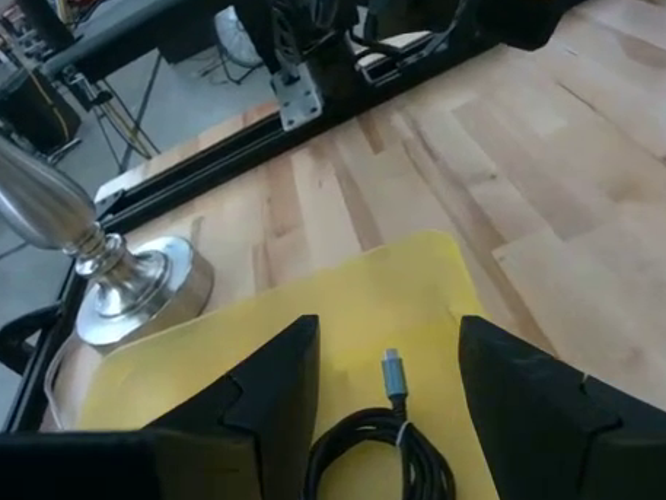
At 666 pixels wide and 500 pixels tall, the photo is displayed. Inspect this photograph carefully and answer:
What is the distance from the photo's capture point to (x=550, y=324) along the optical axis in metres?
0.293

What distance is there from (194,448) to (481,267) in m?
0.331

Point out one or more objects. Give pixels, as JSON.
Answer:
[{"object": "coiled black cable", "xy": [367, 461]}]

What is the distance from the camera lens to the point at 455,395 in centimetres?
28.8

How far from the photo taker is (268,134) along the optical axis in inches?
24.28

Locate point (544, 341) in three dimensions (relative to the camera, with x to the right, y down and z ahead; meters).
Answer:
(0.131, 0.057, 0.286)

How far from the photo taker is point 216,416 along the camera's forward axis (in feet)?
0.202

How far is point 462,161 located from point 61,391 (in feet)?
1.466

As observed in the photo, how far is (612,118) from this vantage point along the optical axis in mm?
397

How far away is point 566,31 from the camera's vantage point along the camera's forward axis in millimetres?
525

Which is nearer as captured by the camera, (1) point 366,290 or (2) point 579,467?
(2) point 579,467

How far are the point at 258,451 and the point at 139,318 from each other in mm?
421

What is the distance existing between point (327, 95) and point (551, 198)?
1.046ft

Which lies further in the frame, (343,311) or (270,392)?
(343,311)

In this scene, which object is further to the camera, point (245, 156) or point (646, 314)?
point (245, 156)

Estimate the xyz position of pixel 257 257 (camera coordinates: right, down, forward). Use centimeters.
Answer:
(-7.7, 0.8, 48.3)

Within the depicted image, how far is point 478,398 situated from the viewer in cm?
9.2

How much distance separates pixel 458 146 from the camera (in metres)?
0.464
